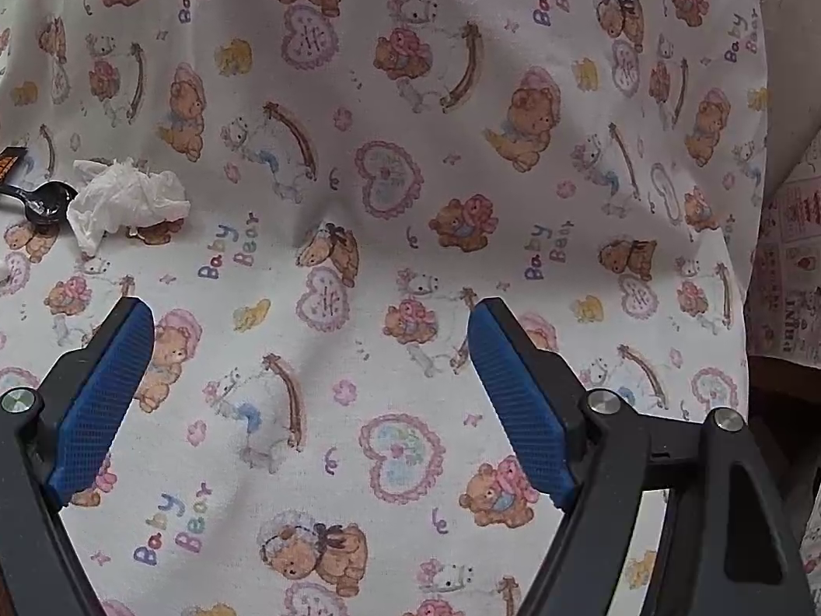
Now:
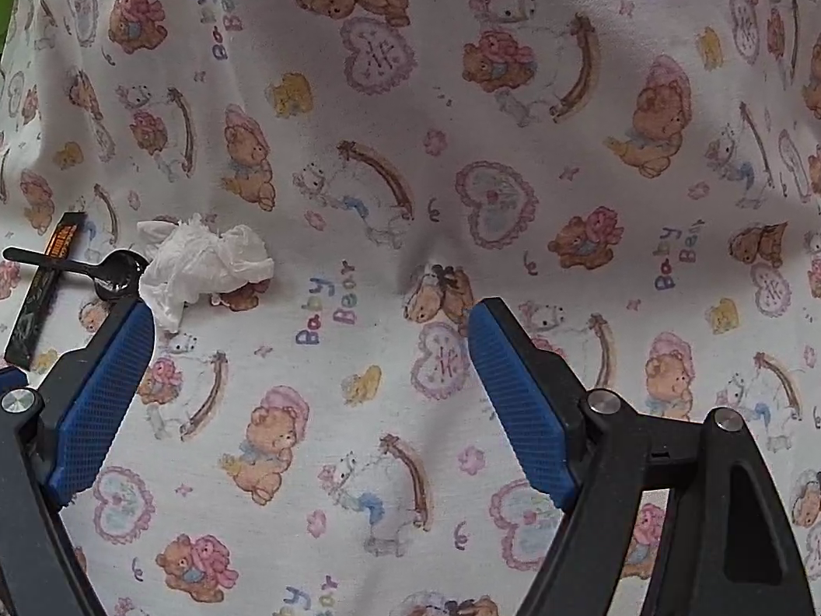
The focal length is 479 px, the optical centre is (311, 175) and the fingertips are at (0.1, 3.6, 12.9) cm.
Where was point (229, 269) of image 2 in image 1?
[150, 204]
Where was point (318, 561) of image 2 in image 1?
[194, 468]
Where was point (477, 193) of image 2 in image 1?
[373, 167]
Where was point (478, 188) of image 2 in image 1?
[374, 164]
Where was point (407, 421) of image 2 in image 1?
[289, 343]
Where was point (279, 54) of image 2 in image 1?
[233, 23]
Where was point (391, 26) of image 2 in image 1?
[324, 16]
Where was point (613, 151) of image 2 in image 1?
[490, 142]
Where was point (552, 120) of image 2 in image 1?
[441, 109]
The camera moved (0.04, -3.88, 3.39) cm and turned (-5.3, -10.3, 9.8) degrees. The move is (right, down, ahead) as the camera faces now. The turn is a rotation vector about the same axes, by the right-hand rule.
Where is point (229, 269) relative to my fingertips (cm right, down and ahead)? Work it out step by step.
Match in image 1: (150, 204)
Lens distortion: small
Corrected for the turn = (150, 204) rotated by (5.3, 10.3, -9.8) degrees = (245, 178)
Shift in y = 178 - 269 = -91 px
Pixels from centre = 178 - 175 = 3 px
Depth = (focal length * move down - pixels from centre * move ahead) / shift = (479 * (-3.88) - 3 * 3.39) / (-91) = (-1858.52 - 10.17) / (-91) = -1868.69 / (-91) = 20.5 cm
Right of the camera = (x - centre x) * depth / focal length = (229 - 311) * 20.5 / 479 = -3.5 cm
Down from the camera = (y - centre y) * depth / focal length = (269 - 175) * 20.5 / 479 = 4.0 cm
From the fingertips = (right, down, depth) - fingertips = (-3.5, 4.0, 20.5) - (0.1, 3.6, 12.9) = (-3.6, 0.4, 7.6) cm
If I closed now, would that point be between the fingertips? no
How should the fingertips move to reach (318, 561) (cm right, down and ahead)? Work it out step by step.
Match in image 1: (194, 468)
Lens distortion: too large to triangulate
Estimated depth ≈ 12.9 cm
Right of the camera ≈ 0.2 cm
Down from the camera ≈ 13.6 cm
From the fingertips = (right, down, depth) - fingertips = (0.2, 13.6, 12.9) - (0.1, 3.6, 12.9) = (0.1, 10.0, 0.0) cm
If I closed now, would that point be between the fingertips? no
